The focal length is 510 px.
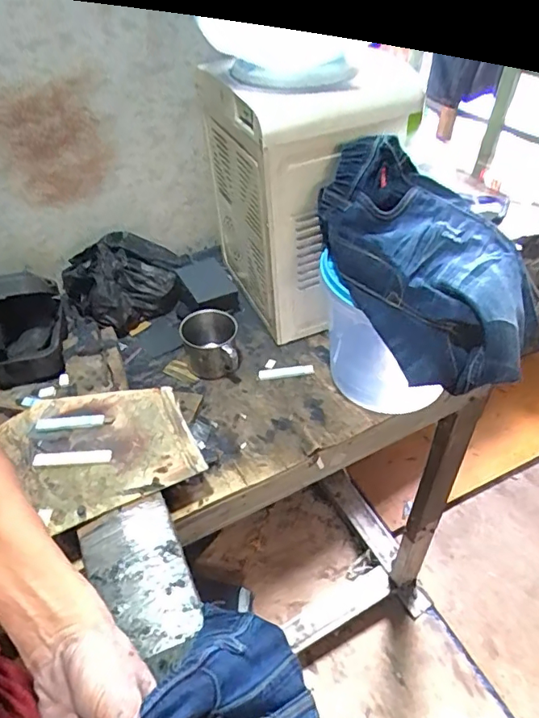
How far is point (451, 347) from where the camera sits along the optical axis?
538 millimetres

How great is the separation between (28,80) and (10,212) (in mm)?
212

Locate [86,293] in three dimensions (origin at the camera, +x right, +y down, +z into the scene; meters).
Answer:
(-0.300, -0.108, 0.845)

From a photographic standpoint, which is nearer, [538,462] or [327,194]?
[327,194]

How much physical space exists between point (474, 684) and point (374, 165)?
1.209 meters

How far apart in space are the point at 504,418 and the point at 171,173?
129.1 cm

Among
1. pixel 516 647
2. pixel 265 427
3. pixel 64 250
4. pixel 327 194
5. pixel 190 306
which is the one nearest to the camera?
pixel 327 194

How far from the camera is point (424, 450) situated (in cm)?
157.9

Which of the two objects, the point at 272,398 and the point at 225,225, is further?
the point at 225,225

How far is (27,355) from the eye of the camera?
2.479 ft

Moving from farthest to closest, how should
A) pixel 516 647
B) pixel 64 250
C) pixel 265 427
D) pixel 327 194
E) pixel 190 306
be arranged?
pixel 516 647 → pixel 64 250 → pixel 190 306 → pixel 265 427 → pixel 327 194

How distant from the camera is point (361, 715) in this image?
1.162m

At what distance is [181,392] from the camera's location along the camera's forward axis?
739 mm

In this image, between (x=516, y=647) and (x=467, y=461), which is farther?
(x=467, y=461)

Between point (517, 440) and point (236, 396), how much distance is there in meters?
1.230

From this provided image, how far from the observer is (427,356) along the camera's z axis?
538 mm

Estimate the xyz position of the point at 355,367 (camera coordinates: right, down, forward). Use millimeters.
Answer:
(119, 12, 711)

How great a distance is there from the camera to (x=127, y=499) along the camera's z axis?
576mm

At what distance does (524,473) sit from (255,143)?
1.367 m

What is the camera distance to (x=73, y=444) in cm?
63.1

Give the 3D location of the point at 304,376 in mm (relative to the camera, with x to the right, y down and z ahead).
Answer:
(53, 26, 769)

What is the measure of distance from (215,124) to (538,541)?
4.523 feet

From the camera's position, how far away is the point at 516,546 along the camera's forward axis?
4.634 ft
